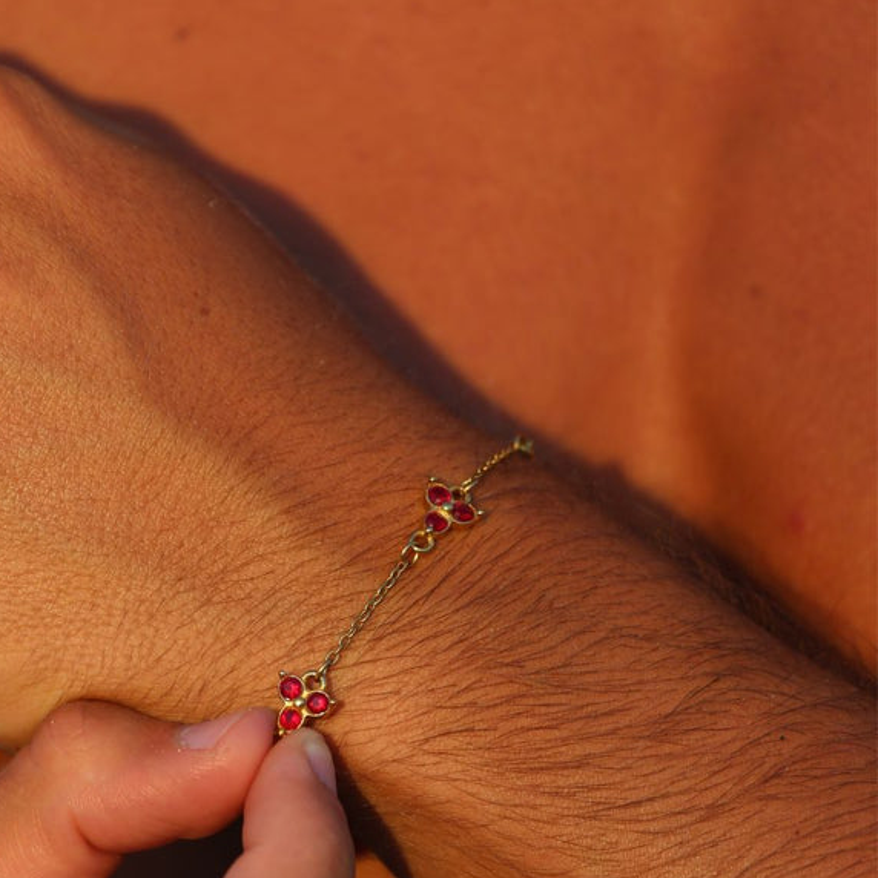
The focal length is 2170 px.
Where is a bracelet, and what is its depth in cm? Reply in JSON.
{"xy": [421, 544], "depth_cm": 32.0}
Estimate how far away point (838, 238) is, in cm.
35.5
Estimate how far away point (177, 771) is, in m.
0.282
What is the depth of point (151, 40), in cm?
38.5
